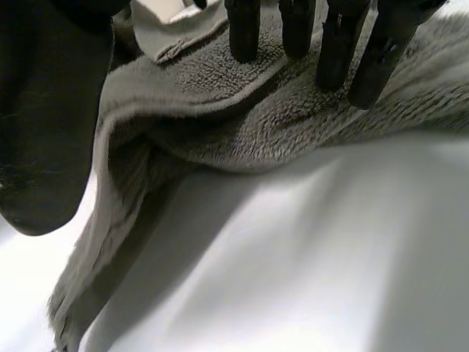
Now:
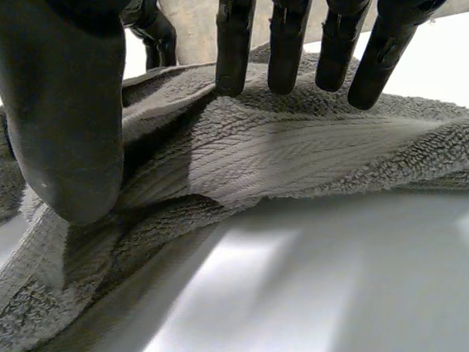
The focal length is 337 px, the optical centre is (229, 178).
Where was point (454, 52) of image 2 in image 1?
out of view
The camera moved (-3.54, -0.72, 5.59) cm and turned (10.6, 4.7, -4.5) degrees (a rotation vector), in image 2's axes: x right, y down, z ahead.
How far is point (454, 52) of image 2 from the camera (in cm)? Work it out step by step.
Match in image 1: out of view, so can't triangulate
Estimated depth ≈ 41.5 cm
